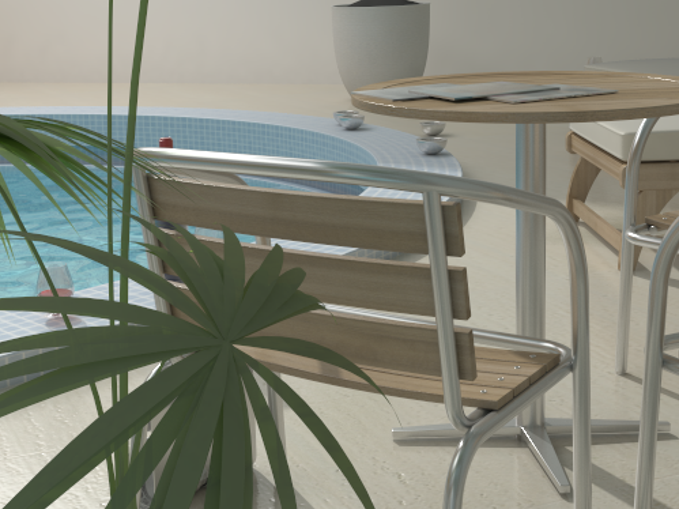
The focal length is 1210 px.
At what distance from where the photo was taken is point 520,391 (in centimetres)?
182

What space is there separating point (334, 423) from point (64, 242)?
1.75 meters

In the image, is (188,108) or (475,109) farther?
(188,108)

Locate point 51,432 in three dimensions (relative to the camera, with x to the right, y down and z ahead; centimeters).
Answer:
(-62, 39, 260)

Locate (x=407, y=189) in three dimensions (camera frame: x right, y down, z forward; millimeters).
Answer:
(85, -83, 1547)

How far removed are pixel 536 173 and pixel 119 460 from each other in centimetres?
139

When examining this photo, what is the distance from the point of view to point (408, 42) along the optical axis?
7.90 metres

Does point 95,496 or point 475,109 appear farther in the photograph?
point 95,496

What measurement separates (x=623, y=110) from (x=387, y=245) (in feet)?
2.12

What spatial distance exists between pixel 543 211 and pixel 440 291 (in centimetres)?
23

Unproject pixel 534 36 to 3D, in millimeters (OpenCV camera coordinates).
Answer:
(1383, -1564, 8731)

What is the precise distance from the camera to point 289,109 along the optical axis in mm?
7870

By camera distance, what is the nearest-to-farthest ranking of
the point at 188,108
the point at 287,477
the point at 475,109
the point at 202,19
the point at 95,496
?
the point at 287,477 → the point at 475,109 → the point at 95,496 → the point at 188,108 → the point at 202,19

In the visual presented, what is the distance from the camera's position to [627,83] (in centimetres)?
245

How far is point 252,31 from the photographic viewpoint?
9400 millimetres

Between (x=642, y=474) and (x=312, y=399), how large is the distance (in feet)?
3.09

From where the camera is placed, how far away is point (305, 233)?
1.70 metres

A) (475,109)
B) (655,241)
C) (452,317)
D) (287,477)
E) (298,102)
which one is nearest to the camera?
(287,477)

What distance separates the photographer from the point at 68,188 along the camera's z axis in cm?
152

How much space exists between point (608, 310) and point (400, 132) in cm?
291

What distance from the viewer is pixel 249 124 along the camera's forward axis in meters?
6.80

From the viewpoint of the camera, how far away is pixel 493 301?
11.6 feet

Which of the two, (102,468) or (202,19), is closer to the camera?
(102,468)
